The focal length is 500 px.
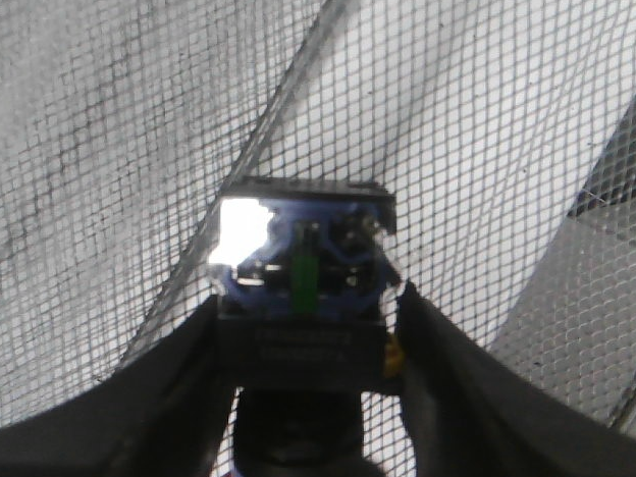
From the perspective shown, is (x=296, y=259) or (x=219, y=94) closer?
(x=296, y=259)

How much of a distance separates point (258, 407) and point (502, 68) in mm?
176

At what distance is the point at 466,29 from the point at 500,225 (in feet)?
0.282

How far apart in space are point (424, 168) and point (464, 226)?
31mm

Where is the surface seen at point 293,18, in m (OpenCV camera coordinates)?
(-0.011, -0.093, 0.208)

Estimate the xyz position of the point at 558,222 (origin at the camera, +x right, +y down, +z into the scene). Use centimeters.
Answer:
(10.6, -0.7, 22.2)

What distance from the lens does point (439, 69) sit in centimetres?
21.2

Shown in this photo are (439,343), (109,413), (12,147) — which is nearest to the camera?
(109,413)

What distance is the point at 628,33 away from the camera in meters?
0.214

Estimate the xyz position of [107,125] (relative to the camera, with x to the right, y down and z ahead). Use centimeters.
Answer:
(-8.7, -4.7, 20.7)

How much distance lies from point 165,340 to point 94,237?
132 millimetres

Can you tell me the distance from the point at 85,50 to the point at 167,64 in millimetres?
33

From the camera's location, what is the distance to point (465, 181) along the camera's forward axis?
21.7cm

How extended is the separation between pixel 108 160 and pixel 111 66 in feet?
0.126

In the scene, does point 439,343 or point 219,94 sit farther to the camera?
point 219,94

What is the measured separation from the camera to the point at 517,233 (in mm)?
221

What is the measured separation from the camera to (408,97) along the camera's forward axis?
0.699 ft

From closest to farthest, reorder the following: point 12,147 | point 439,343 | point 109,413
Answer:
point 109,413
point 439,343
point 12,147

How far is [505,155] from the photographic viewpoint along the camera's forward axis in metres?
0.217

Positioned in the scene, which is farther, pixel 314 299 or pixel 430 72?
pixel 430 72

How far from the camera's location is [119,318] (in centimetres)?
21.8

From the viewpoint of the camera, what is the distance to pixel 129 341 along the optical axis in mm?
220

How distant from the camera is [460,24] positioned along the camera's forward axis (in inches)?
8.30
